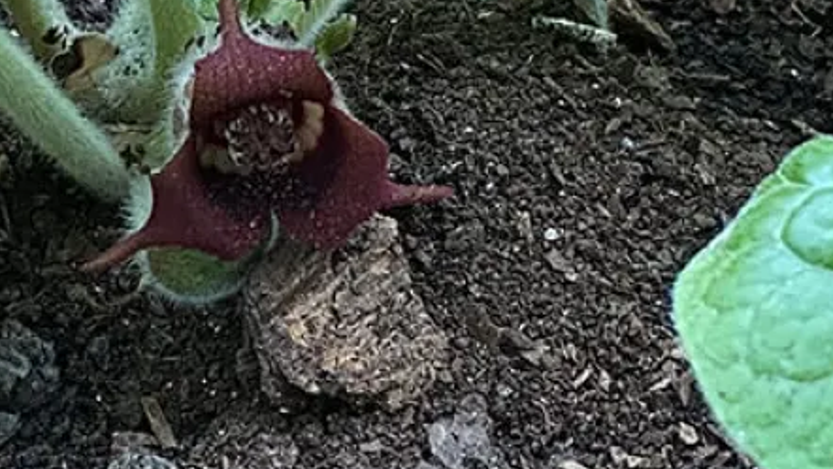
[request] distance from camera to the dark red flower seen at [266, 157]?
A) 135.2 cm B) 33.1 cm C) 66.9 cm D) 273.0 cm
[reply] B) 33.1 cm
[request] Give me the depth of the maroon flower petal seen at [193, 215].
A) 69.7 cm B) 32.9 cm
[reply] B) 32.9 cm
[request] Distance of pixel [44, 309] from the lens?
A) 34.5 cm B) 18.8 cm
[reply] A) 34.5 cm
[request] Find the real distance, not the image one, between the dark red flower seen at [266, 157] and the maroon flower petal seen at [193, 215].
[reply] 0.9 cm
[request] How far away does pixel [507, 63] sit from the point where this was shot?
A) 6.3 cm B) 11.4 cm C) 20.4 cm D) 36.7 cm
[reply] D) 36.7 cm
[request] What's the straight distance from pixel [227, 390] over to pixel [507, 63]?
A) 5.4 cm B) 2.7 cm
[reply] A) 5.4 cm
